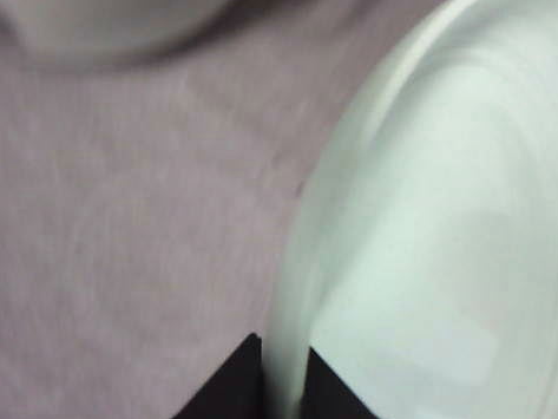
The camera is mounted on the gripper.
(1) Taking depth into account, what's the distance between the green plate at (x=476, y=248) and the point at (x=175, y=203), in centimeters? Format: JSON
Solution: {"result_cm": 20.7}
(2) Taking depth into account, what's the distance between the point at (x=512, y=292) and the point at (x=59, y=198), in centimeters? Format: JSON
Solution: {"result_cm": 25.2}
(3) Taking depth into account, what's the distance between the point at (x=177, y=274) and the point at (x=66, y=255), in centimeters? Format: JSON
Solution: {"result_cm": 6.6}
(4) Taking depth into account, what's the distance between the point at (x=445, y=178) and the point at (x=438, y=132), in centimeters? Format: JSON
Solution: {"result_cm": 1.4}
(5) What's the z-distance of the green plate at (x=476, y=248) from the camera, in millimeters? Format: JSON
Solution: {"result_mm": 166}
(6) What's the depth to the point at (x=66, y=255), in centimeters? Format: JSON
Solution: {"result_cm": 31.6}
